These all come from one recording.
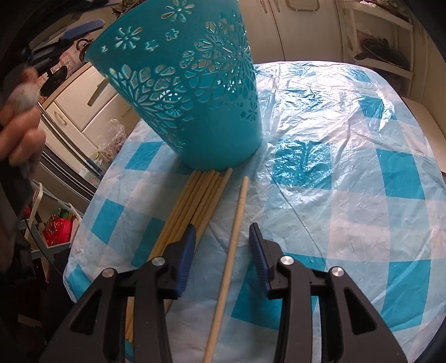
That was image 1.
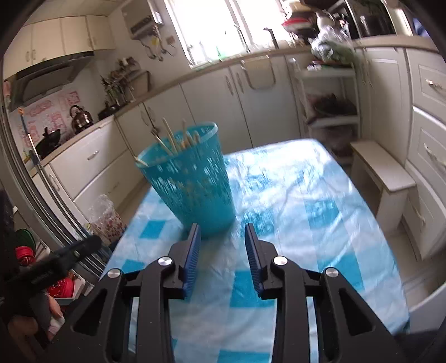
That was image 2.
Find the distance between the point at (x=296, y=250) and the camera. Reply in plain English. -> The point at (x=296, y=250) sits about 0.212 meters away.
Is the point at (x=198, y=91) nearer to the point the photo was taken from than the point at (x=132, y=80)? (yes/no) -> Yes.
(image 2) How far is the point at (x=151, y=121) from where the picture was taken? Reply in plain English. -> The point at (x=151, y=121) sits about 1.257 meters away.
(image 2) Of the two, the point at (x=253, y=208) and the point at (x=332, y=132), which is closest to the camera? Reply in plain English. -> The point at (x=253, y=208) is the nearer one.
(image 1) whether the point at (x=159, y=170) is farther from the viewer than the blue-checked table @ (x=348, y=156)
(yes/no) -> Yes.
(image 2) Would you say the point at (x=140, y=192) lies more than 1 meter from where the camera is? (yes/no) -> Yes.
